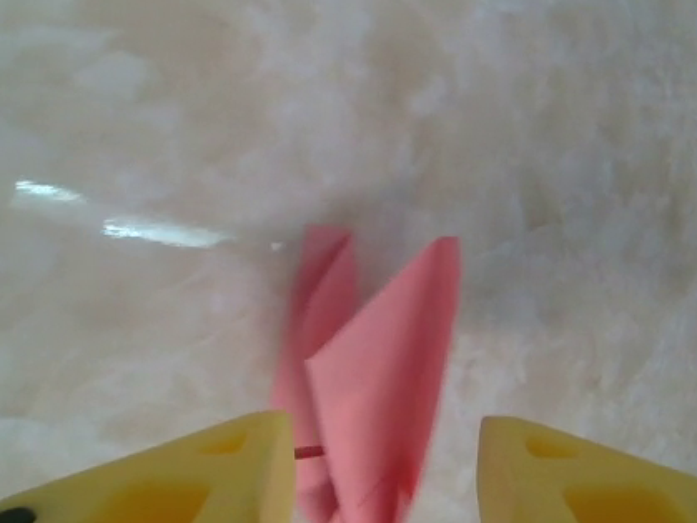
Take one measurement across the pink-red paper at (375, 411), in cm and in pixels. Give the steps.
Physical size ≈ 6.5 cm
Opposite edges: (275, 391), (433, 423)
Apparent size = √((433 − 275)² + (423 − 391)²) = 161 px
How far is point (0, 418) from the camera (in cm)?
19.6
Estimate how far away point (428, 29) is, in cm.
28.1
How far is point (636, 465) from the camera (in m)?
0.073
